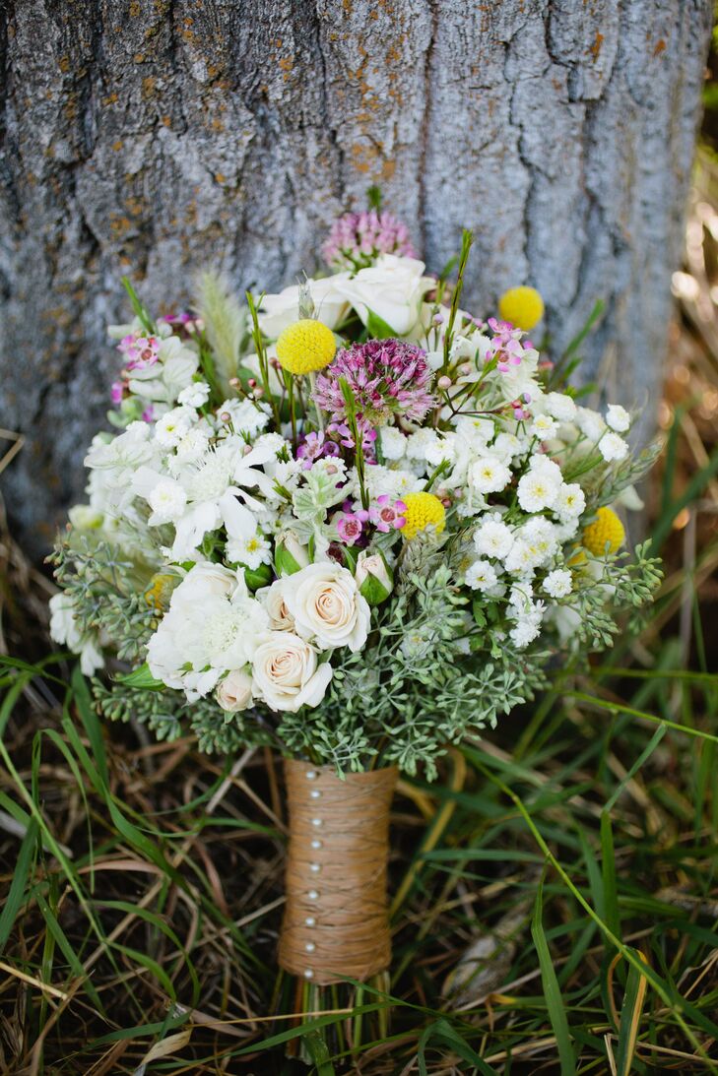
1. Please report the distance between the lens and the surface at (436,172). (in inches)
25.4 in.
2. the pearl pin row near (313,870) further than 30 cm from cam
Yes.
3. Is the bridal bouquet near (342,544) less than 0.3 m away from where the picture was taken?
No.
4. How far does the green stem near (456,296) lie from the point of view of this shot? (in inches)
20.9 in.
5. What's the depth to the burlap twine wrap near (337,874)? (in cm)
60.3 cm.
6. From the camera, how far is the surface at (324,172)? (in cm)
64.3 cm.
